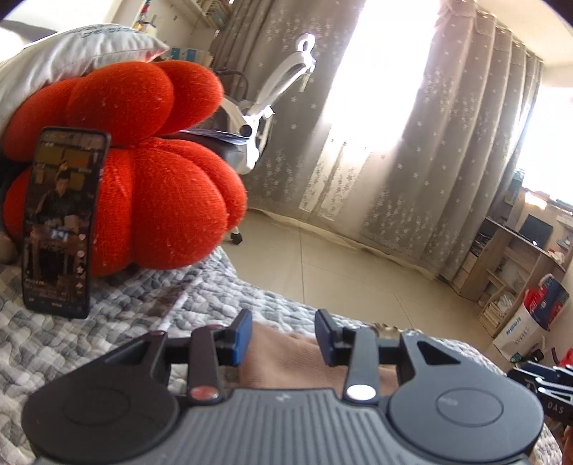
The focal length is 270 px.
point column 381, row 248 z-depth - 1.989 meters
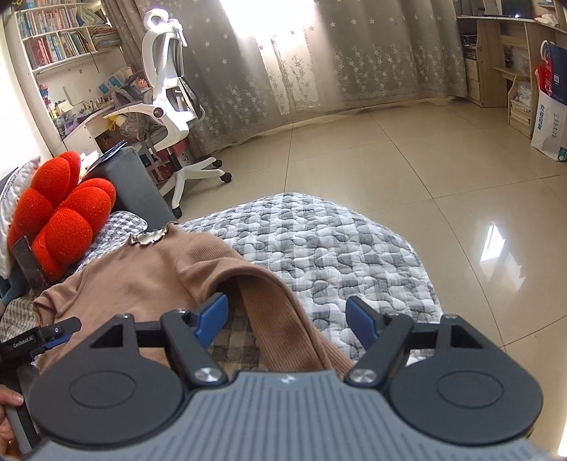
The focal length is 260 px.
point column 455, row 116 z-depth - 1.350 meters
